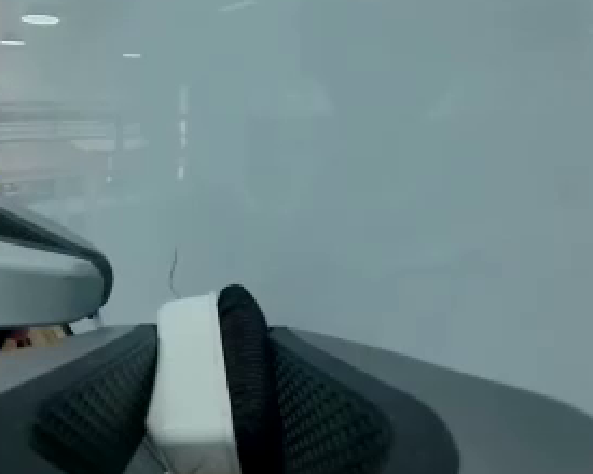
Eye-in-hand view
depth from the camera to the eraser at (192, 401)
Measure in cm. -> It's roughly 9.5 cm from the lens.
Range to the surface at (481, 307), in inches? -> 3.8 in or so.
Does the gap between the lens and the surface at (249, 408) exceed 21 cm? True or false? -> False
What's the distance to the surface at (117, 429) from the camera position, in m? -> It's 0.084 m away.
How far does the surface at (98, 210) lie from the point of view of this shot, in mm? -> Close to 251 mm.
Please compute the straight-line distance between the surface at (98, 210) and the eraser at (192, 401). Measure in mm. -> Estimated: 223 mm.
